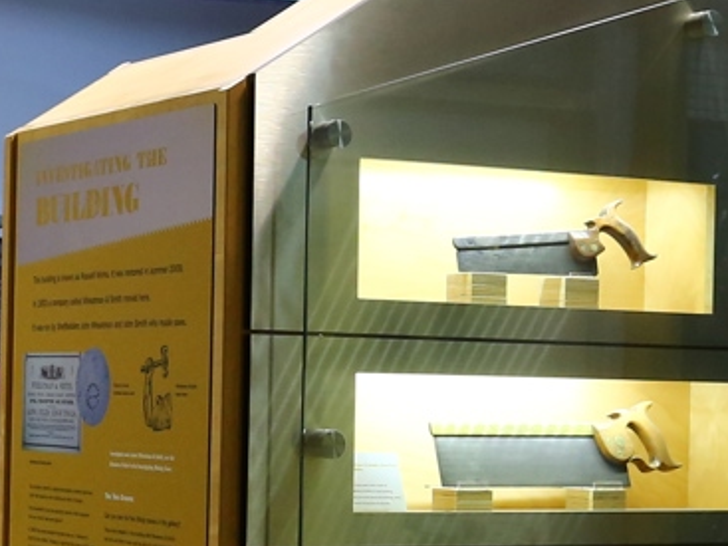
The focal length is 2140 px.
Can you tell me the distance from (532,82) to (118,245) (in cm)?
62

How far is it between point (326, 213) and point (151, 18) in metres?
6.09

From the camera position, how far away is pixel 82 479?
2979 mm

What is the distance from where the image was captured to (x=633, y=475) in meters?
3.27

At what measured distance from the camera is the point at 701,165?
332 centimetres

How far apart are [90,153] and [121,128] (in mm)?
98

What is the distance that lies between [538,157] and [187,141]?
1.81 feet

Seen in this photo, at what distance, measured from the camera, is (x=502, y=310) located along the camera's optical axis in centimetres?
305

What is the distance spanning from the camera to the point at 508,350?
306 centimetres

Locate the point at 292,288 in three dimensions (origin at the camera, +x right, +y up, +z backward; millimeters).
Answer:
(-95, -21, -2751)

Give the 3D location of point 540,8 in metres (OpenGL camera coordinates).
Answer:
(0.24, 0.37, -3.12)

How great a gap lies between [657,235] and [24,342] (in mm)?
957

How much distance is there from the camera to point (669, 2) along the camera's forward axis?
10.9 ft

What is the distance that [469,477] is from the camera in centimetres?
303

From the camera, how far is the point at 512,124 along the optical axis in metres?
3.04

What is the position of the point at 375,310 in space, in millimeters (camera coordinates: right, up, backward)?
(11, -51, -2877)

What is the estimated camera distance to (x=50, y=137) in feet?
10.2
